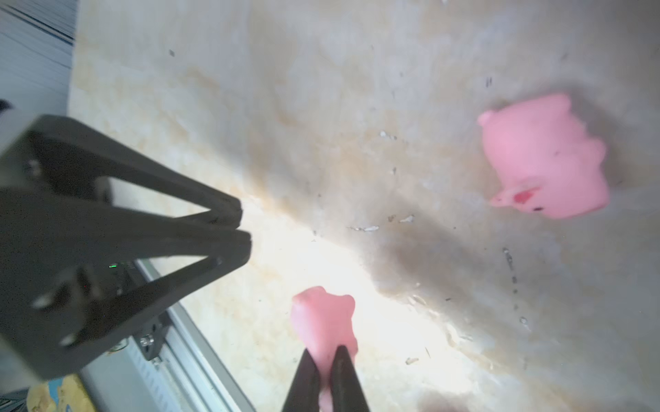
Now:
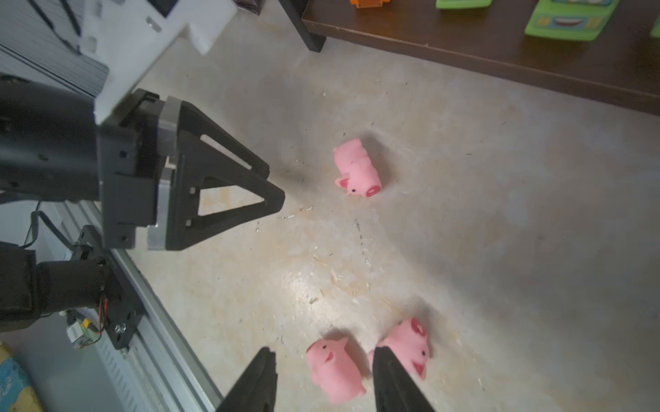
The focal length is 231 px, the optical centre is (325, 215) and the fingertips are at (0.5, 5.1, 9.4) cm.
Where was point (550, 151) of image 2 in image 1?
out of view
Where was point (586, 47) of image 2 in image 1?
out of view
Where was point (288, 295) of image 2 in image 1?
[368, 345]
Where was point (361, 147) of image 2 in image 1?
[569, 116]
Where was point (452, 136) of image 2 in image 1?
out of view
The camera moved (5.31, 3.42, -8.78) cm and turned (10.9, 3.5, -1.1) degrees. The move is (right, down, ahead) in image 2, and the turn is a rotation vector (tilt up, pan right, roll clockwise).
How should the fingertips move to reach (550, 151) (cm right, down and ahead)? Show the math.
Match in image 1: out of view, so can't triangulate
Estimated depth ≈ 14.7 cm
Right of the camera ≈ 14.4 cm
Down from the camera ≈ -3.8 cm
Offset = (right, down, depth) − fingertips = (14.4, -3.8, 14.7) − (0.5, 5.1, 9.4) = (13.9, -8.9, 5.3) cm
If I closed now, would that point be between the fingertips? no
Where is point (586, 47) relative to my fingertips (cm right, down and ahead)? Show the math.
Match in image 1: out of view, so can't triangulate
Estimated depth ≈ 11.2 cm
Right of the camera ≈ 12.6 cm
Down from the camera ≈ -7.7 cm
Offset = (right, down, depth) − fingertips = (12.6, -7.7, 11.2) − (0.5, 5.1, 9.4) = (12.1, -12.8, 1.8) cm
If I closed now, would that point be between the fingertips? no
